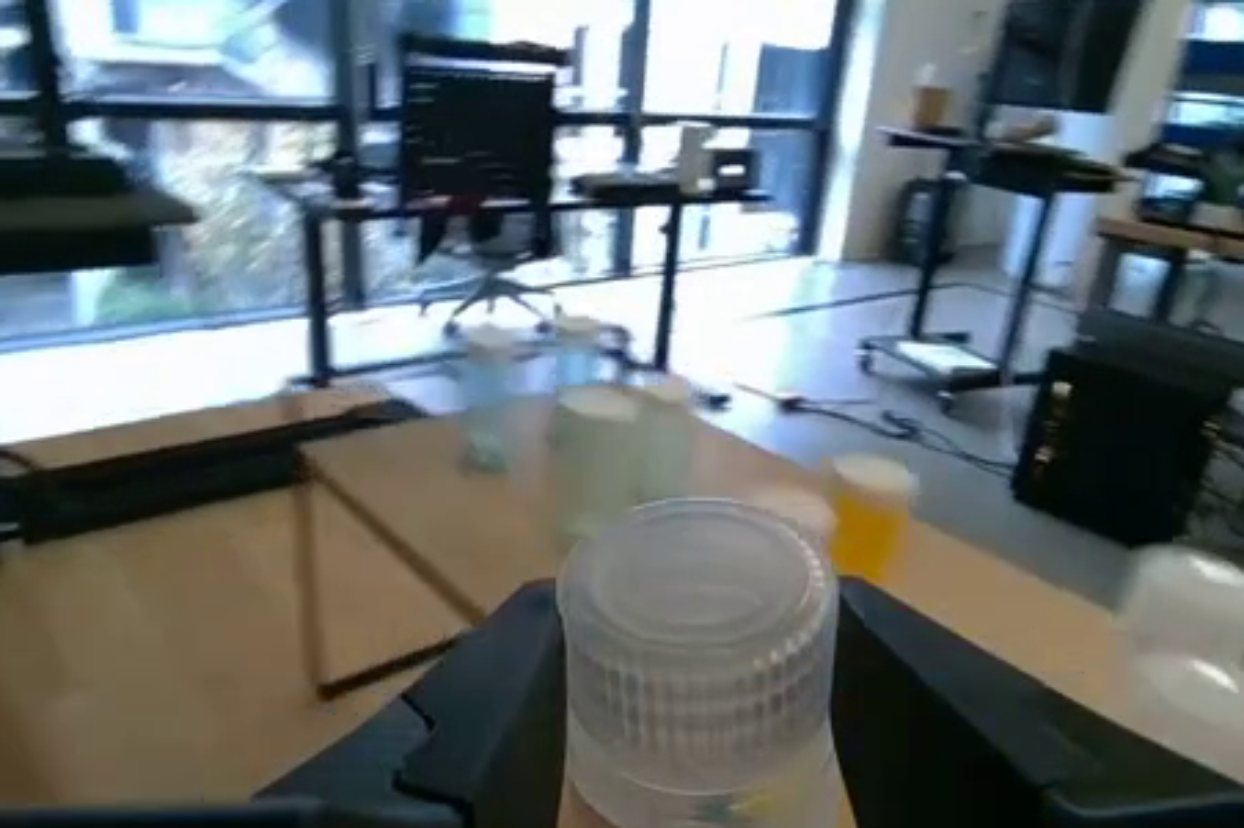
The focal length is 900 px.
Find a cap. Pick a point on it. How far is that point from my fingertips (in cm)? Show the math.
Where the fingertips would meet: pixel (705, 617), depth ≈ 10.9 cm
Cap: pixel (694, 590), depth ≈ 10.0 cm
Ahead = object depth - fingertip depth = 10.0 - 10.9 = -0.9 cm
Right of the fingertips ≈ -0.2 cm
Down from the fingertips ≈ -0.5 cm
Distance = √(ahead² + right² + down²) = √((-0.9)² + (-0.2)² + (-0.5)²) = 1.0 cm
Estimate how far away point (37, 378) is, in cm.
300.2
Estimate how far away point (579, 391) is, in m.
0.34
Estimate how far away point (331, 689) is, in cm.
48.4
